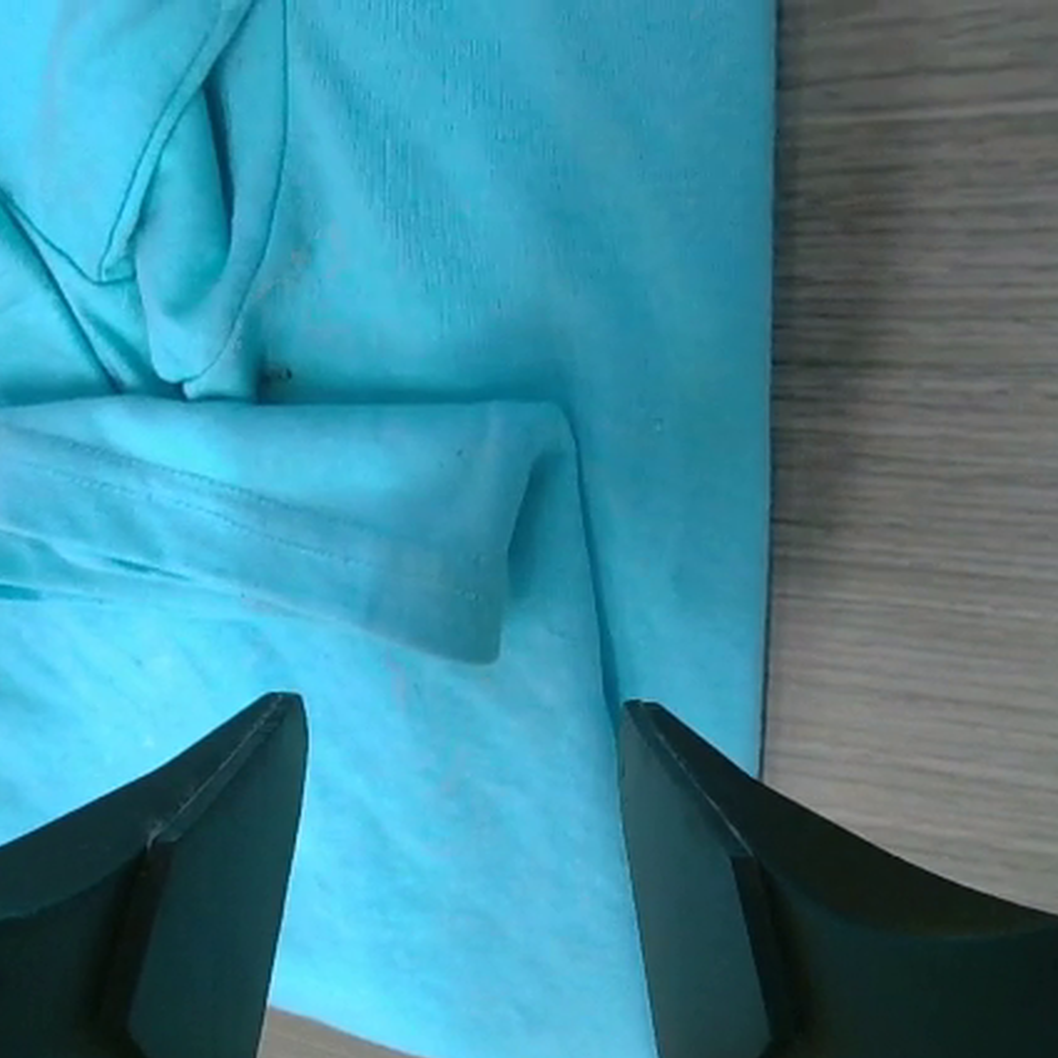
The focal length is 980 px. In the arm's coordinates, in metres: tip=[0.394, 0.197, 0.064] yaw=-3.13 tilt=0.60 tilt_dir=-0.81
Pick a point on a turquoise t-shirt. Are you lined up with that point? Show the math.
Turquoise t-shirt: pixel (307, 347)
Going straight down, the gripper lands at: (531, 631)
Error right in the picture ≈ -0.046 m
Error up in the picture ≈ 0.046 m
Picture right, in the arm's axes = (cos(yaw), sin(yaw)) = (cos(-3.13), sin(-3.13)) = (-1.000, -0.012)
Picture up, in the arm's axes = (-sin(yaw), cos(yaw)) = (0.012, -1.000)
Move = error right * picture right + error up * picture up = -0.046 * (-1.000, -0.012) + 0.046 * (0.012, -1.000) = (0.047, -0.045) m
Goal = tip + move = (0.394, 0.197) + (0.047, -0.045) = (0.441, 0.152) m
Length of the move = sqrt(0.047^2 + (-0.045)^2) = 0.065 m
Lined up (within 0.02 m)? 0.065 >= 0.02, so no
